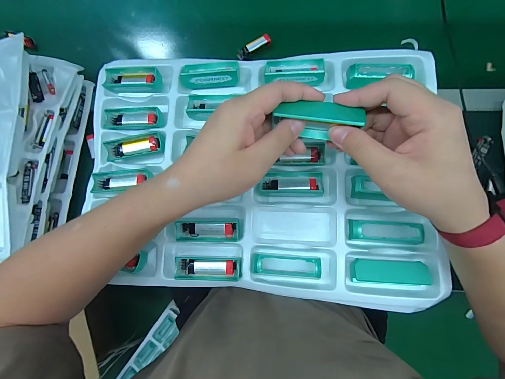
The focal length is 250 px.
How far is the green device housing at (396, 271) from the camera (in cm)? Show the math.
Endpoints: (351, 270), (431, 274)
Actual span ≈ 9.1 cm
Apparent span = sqrt((431 - 351)^2 + (274 - 270)^2) = 80 px
Depth = focal length * actual span / apparent span = 250 * 9.1 / 80 = 28.4 cm
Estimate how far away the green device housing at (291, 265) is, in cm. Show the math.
Endpoints: (253, 263), (321, 268)
Actual span ≈ 8.0 cm
Apparent span = sqrt((321 - 253)^2 + (268 - 263)^2) = 68 px
Depth = focal length * actual span / apparent span = 250 * 8.0 / 68 = 29.4 cm
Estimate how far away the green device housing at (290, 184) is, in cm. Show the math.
Endpoints: (257, 185), (323, 185)
Actual span ≈ 8.4 cm
Apparent span = 323 - 257 = 66 px
Depth = focal length * actual span / apparent span = 250 * 8.4 / 66 = 31.8 cm
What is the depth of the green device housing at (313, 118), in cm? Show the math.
Endpoints: (272, 117), (365, 122)
Actual span ≈ 8.4 cm
Apparent span = sqrt((365 - 272)^2 + (122 - 117)^2) = 93 px
Depth = focal length * actual span / apparent span = 250 * 8.4 / 93 = 22.6 cm
